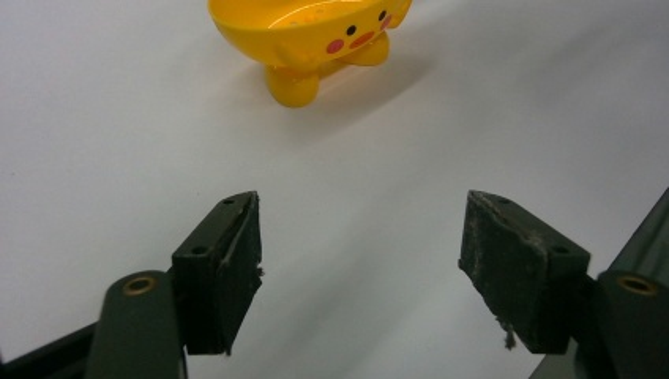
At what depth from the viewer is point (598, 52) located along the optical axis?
258mm

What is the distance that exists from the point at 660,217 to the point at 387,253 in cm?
15.4

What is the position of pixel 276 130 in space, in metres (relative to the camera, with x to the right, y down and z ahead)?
(-0.034, -0.035, 0.200)

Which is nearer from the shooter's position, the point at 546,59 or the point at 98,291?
the point at 98,291

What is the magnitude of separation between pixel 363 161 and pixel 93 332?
150 mm

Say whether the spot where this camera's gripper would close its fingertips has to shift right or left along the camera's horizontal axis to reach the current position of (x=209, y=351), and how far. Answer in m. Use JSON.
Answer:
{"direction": "left", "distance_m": 0.036}

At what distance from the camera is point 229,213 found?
85mm

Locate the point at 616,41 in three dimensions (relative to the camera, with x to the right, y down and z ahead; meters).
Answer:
(0.221, -0.116, 0.267)

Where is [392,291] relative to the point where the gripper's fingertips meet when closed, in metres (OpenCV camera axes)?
(0.017, 0.039, 0.042)

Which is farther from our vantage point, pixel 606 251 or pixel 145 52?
pixel 145 52

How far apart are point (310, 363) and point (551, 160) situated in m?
0.17

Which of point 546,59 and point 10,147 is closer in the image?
point 10,147

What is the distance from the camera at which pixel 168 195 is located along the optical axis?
174 millimetres

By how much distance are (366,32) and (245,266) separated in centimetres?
14.5

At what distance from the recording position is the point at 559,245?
6.8 cm

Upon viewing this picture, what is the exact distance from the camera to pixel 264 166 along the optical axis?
187mm

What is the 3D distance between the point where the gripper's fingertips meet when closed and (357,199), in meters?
0.07

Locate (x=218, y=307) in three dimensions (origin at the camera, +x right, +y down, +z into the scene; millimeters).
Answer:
(-23, 23, 68)

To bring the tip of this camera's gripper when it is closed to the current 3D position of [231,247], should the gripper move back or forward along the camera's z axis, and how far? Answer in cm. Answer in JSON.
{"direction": "back", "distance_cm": 3.7}

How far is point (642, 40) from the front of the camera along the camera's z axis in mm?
270

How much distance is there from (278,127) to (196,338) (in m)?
0.15

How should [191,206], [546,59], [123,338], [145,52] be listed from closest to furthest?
[123,338] < [191,206] < [145,52] < [546,59]

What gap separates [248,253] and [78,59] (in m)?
0.22

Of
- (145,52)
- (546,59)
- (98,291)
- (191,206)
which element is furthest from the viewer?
(546,59)

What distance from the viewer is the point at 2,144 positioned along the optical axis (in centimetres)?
18.4

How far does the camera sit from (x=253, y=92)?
21.5cm

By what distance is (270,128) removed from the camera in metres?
0.20
